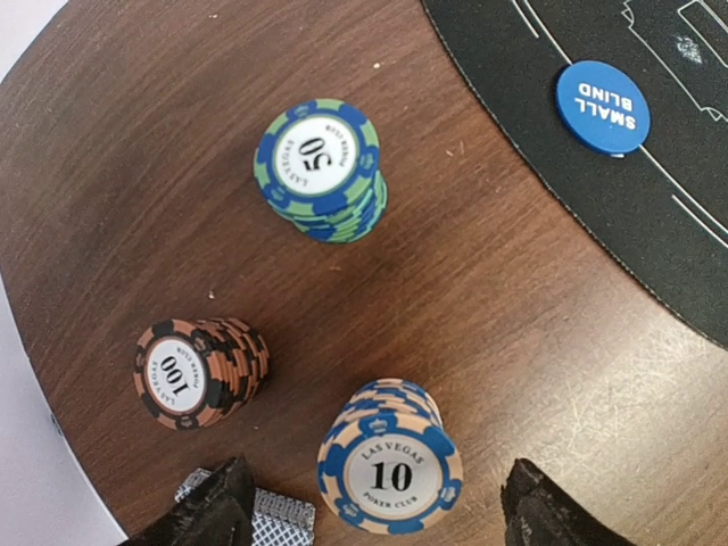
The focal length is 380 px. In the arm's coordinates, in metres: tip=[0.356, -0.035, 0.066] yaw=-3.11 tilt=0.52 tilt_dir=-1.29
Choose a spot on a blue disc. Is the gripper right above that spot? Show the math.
Blue disc: pixel (603, 107)
Spot straight below the gripper: (381, 473)
Offset right in the picture ≈ 0.094 m
Offset up in the picture ≈ 0.136 m
Picture right, in the arm's axes = (cos(yaw), sin(yaw)) = (cos(-3.11), sin(-3.11)) = (-1.000, -0.032)
Picture up, in the arm's axes = (-sin(yaw), cos(yaw)) = (0.032, -1.000)
Move = offset right · picture right + offset up · picture up = 0.094 · (-1.000, -0.032) + 0.136 · (0.032, -1.000) = (-0.090, -0.139) m
Target = tip + move = (0.356, -0.035) + (-0.090, -0.139) = (0.266, -0.174) m
Length of the move = √((-0.090)² + (-0.139)²) = 0.166 m
Lined up (within 0.02 m)? 0.166 ≥ 0.02, so no
